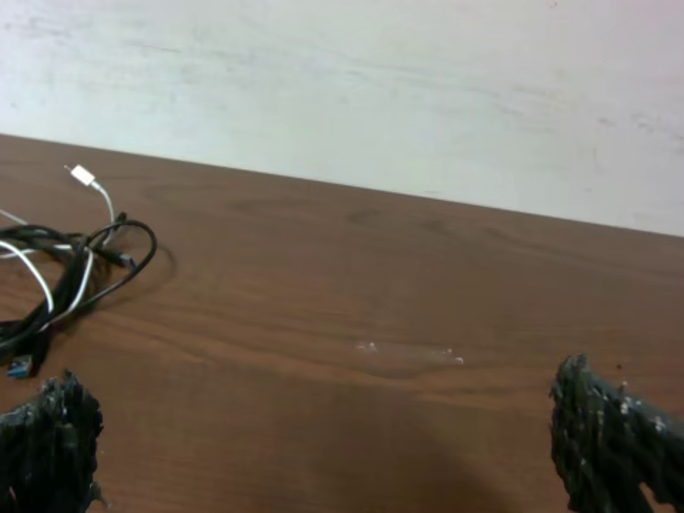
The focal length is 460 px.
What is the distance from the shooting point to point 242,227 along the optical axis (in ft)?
1.61

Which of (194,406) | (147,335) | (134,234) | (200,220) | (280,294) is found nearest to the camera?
(194,406)

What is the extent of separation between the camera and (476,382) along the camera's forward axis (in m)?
0.34

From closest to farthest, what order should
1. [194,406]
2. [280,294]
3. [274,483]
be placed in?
[274,483] → [194,406] → [280,294]

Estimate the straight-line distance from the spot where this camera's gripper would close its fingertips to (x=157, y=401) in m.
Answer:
0.23

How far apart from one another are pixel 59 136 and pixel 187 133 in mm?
181

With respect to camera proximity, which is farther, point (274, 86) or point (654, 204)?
point (654, 204)

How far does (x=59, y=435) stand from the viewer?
0.265 ft

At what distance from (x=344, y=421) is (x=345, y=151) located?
382mm

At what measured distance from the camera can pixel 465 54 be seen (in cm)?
52.8

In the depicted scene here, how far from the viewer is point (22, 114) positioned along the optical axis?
0.58 m

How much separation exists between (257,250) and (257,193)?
0.13 meters

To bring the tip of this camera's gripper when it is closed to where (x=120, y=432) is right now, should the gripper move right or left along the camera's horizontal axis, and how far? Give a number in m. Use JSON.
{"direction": "left", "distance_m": 0.125}

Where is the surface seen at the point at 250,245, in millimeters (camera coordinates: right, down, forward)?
(-92, -11, 458)

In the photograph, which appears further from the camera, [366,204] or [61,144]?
[61,144]

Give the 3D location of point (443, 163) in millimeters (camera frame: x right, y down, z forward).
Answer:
(129, -119, 597)

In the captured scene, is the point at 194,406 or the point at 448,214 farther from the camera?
the point at 448,214

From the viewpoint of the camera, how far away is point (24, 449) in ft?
0.23

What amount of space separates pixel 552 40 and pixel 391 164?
0.22 meters

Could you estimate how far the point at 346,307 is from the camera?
1.304 ft

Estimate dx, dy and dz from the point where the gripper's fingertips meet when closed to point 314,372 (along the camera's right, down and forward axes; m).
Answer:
(-0.014, 0.048, 0.233)

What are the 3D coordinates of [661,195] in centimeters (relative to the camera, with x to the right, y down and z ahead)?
(40.4, -7.7, 60.6)

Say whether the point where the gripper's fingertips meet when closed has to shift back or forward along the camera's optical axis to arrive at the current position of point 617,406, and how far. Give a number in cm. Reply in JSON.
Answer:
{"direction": "back", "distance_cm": 1.7}

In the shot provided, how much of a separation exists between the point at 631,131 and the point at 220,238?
1.624ft

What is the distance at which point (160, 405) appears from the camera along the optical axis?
0.29 metres

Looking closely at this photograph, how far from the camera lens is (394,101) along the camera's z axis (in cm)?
55.8

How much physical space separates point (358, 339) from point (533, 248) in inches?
10.78
